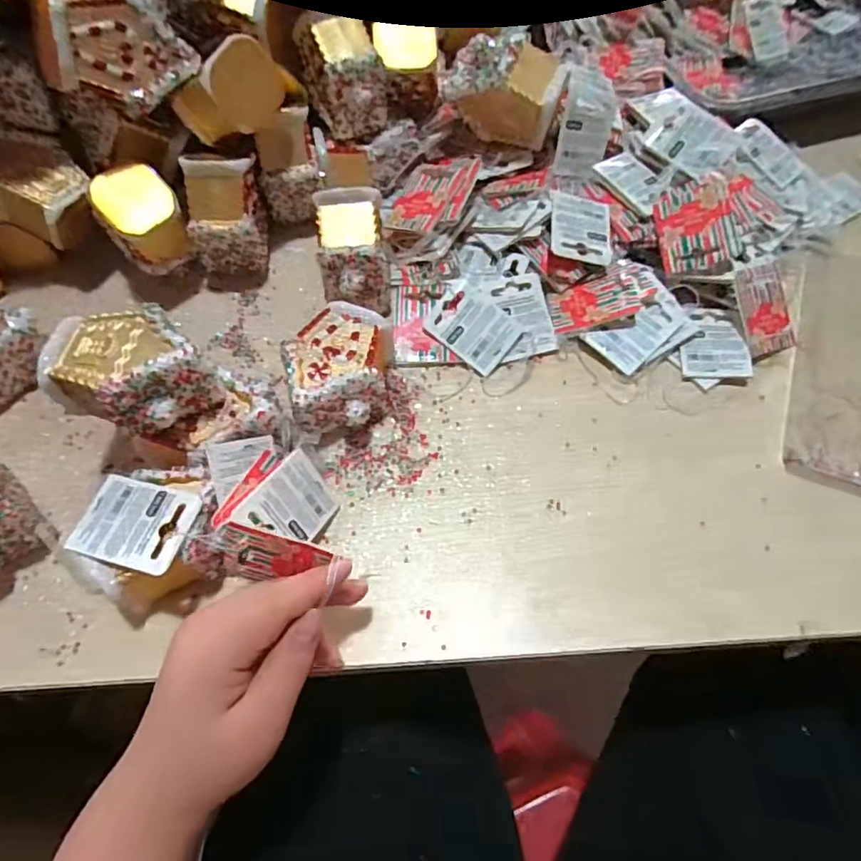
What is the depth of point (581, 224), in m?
0.399
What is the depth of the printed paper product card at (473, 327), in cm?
39.2
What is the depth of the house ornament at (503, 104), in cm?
41.3
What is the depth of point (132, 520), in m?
0.286
